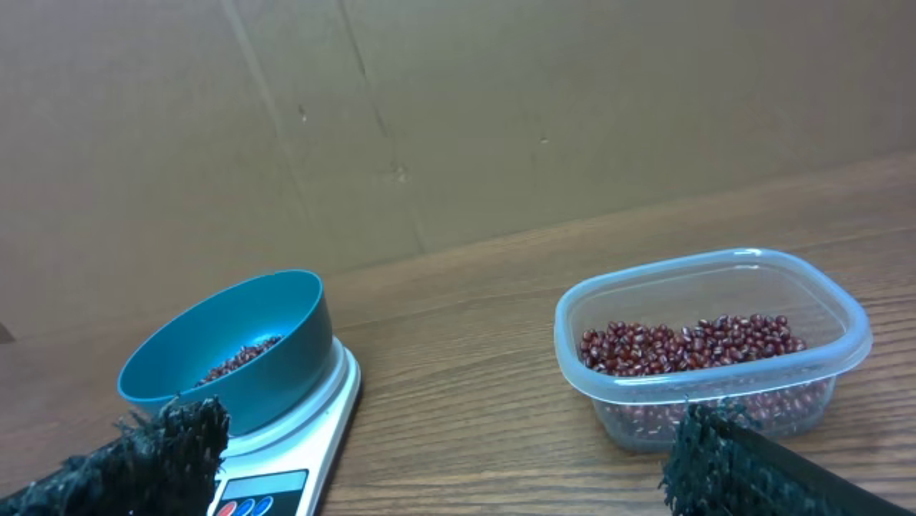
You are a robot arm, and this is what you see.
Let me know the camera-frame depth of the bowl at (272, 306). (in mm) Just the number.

457

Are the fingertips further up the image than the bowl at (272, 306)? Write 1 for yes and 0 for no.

0

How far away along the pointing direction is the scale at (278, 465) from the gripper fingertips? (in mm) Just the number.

171

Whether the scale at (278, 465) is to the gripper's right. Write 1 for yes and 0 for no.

0

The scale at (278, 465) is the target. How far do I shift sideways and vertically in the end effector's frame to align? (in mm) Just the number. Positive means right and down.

-129, 207

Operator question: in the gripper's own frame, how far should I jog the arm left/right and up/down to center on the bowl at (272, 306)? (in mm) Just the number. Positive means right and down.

-181, 163

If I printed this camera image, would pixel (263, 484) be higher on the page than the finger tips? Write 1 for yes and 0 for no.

0

